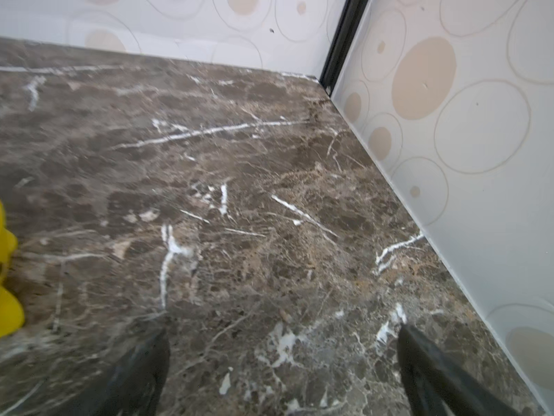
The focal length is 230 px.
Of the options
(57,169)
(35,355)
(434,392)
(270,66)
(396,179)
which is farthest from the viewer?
(270,66)

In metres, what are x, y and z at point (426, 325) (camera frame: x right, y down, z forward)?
(0.140, 0.102, 0.214)

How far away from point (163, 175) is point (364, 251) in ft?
0.75

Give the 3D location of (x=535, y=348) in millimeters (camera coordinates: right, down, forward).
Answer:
(278, 140, 242)

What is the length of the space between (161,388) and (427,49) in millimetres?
456

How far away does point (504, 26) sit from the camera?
0.821 feet

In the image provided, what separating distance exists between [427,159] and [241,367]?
1.159 ft

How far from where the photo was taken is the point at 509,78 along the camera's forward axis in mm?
249

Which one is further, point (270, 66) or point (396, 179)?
point (270, 66)

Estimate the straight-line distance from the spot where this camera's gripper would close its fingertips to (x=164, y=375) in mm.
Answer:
50

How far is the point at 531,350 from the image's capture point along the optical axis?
24.5cm

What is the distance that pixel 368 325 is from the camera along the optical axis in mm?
202

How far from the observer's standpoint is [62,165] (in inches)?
9.08

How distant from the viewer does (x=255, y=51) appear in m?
0.47

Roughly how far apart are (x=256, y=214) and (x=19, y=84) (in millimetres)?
319

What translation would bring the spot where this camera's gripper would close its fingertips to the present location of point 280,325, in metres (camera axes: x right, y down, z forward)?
(0.000, 0.038, 0.092)

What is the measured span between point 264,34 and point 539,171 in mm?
464

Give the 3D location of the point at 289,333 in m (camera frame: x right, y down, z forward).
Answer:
(0.011, 0.093, 0.185)

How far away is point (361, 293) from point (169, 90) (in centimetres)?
35.8

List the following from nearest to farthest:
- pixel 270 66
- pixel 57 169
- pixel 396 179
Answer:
pixel 57 169, pixel 396 179, pixel 270 66

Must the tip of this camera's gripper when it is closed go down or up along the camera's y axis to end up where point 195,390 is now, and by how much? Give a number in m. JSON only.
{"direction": "down", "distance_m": 0.060}

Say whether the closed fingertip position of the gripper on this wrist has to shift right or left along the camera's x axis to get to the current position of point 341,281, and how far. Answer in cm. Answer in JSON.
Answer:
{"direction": "right", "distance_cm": 5.9}

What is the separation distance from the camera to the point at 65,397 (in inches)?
5.47

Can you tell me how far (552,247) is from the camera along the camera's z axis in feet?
0.74

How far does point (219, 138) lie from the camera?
0.31 m

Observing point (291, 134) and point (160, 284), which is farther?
point (291, 134)

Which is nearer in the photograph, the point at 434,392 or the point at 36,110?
the point at 434,392
